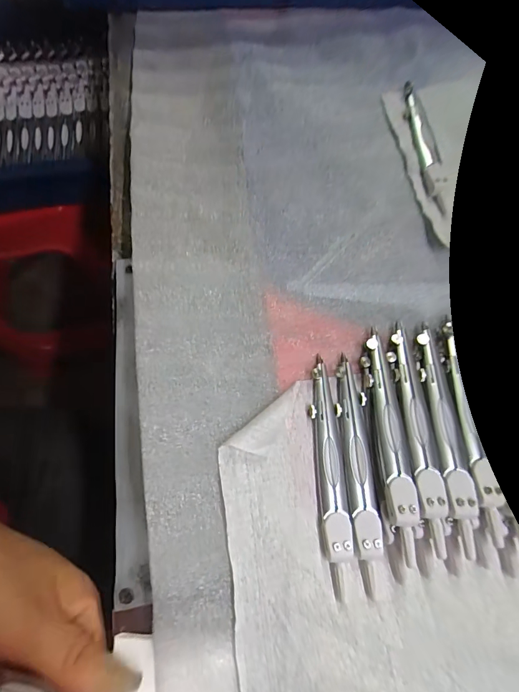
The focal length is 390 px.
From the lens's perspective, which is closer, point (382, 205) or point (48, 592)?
point (48, 592)

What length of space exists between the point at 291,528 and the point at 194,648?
2.83 inches

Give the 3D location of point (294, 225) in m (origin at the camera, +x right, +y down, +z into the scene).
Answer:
(0.025, -0.086, 0.279)

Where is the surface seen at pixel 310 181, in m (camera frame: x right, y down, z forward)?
(0.038, -0.122, 0.289)

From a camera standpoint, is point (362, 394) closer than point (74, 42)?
Yes

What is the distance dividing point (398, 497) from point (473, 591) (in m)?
0.062

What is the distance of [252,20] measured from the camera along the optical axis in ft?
1.133

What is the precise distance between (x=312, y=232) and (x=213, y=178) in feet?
0.278

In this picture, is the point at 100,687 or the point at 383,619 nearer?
the point at 100,687

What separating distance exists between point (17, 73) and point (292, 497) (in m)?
0.585

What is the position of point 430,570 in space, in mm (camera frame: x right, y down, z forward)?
(90, 118, 205)

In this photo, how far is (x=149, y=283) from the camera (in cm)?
23.6

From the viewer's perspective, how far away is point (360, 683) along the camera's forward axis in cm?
19.2

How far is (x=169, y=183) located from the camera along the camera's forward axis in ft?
0.906

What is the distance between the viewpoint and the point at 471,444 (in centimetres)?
21.8

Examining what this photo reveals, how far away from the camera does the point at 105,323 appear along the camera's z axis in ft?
2.640

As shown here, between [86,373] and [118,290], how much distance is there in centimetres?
67.5

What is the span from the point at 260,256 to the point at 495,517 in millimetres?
204

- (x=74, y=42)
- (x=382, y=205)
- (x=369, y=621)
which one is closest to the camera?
(x=369, y=621)

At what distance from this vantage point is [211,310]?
0.243 meters

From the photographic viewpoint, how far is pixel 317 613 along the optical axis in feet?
0.653

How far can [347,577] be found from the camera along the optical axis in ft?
0.665

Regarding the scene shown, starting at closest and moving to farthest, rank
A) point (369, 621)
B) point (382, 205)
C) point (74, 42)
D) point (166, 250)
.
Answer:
1. point (369, 621)
2. point (166, 250)
3. point (382, 205)
4. point (74, 42)
